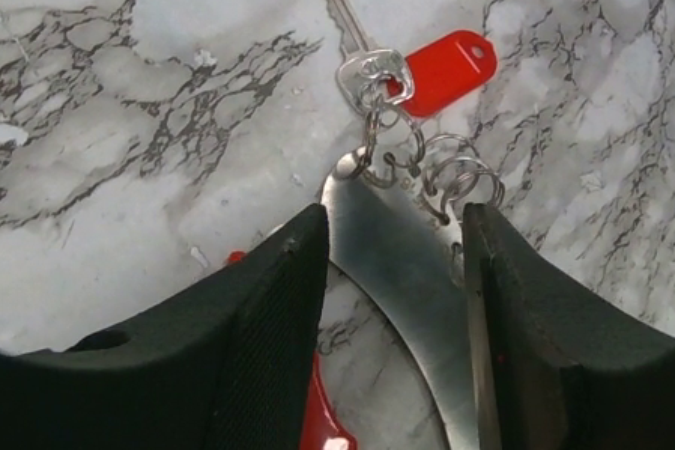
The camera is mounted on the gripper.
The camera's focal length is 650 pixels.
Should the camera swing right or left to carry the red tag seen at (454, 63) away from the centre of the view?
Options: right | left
left
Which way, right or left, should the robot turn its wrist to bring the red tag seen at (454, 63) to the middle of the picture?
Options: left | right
right
